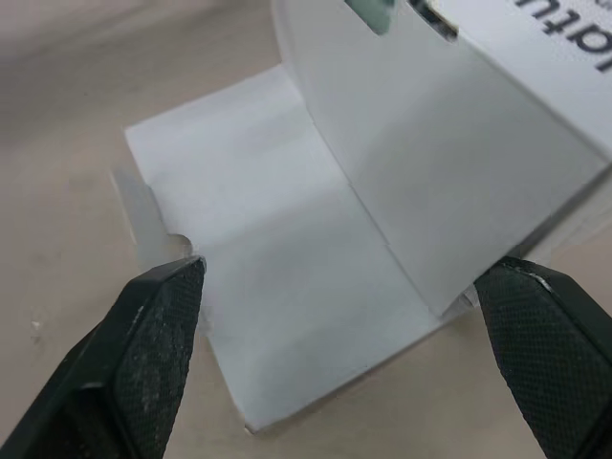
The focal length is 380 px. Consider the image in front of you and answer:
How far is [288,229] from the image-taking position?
153 mm

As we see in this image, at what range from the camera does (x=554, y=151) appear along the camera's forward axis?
0.066 metres

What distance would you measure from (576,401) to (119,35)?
0.263 meters

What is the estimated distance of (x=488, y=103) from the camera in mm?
74

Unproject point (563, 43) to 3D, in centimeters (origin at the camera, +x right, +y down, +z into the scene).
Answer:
(4.9, -3.5, 7.1)

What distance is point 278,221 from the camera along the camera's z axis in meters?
0.155

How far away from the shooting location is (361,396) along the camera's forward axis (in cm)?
12.3

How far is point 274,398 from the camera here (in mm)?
125

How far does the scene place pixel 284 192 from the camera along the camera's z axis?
0.161 m

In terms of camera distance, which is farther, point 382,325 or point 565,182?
point 382,325

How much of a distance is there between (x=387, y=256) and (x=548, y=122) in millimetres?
85

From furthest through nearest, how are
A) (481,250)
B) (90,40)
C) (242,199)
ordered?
1. (90,40)
2. (242,199)
3. (481,250)

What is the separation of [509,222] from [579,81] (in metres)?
0.029

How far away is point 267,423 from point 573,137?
11.4 cm

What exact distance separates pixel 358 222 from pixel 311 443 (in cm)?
8.1

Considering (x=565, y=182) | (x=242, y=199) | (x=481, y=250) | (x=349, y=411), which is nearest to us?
(x=565, y=182)

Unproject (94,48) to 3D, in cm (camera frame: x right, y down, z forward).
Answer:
(-12.4, -10.4, 21.6)

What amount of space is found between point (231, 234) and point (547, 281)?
0.372 feet

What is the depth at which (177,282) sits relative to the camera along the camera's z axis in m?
0.080

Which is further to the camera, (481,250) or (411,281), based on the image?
(411,281)

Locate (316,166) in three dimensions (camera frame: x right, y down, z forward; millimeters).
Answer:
(4, -27, 165)

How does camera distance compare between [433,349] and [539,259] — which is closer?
[539,259]

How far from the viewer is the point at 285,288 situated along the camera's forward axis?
0.141 meters
